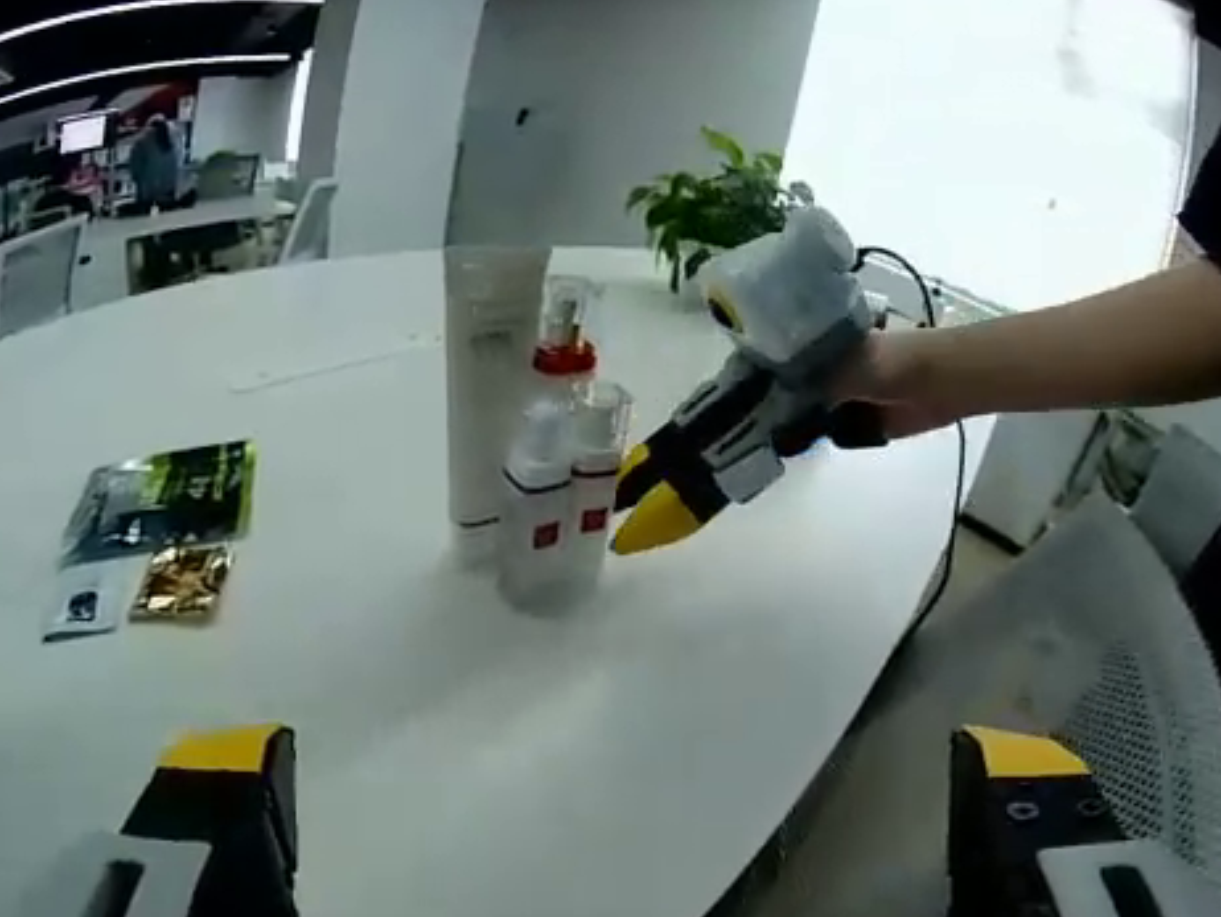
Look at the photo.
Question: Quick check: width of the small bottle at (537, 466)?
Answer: Roughly 3.4 cm.

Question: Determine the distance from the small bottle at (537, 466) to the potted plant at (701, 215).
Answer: Around 87.4 cm.

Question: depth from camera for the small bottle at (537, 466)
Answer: About 26.4 cm from the camera.

